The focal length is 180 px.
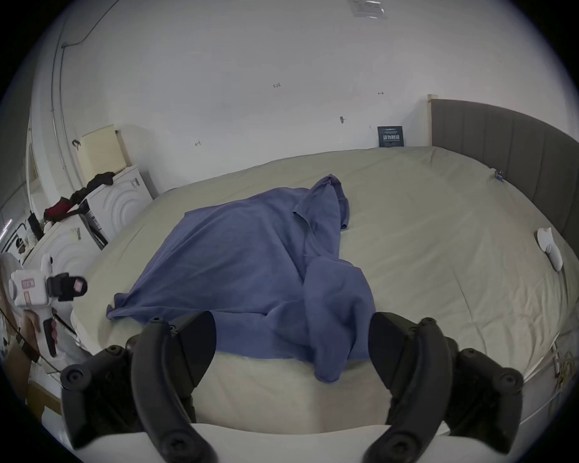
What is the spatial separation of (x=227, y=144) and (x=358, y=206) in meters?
1.019

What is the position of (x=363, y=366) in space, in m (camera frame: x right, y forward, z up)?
(0.086, 0.160, -0.158)

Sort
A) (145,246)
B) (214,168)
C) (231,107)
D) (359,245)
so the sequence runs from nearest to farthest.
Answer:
(359,245)
(145,246)
(231,107)
(214,168)

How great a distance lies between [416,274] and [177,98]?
1543 millimetres

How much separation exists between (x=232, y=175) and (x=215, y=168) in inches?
12.39

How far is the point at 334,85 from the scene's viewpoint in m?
0.796

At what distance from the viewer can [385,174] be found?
537mm

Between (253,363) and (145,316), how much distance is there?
0.242m

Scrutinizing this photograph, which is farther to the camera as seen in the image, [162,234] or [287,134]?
[287,134]

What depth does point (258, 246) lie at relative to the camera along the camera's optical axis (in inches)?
14.52

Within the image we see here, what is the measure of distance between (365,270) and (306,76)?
108.8cm

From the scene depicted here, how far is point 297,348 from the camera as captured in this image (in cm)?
18.3

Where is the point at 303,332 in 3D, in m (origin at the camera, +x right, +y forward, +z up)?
(0.015, 0.180, -0.113)

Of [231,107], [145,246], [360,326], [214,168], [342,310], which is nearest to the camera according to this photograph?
[360,326]

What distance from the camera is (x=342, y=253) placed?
314mm

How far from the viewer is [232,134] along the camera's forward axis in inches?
40.46

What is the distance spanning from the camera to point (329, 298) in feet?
0.626

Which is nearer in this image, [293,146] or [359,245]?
[359,245]

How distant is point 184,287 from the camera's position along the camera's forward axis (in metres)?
0.319

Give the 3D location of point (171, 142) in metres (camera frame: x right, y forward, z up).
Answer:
(-0.901, 1.072, 0.682)

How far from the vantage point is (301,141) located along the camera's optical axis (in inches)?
40.31

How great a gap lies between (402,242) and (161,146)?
1.624m

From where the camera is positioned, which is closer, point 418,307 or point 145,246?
point 418,307
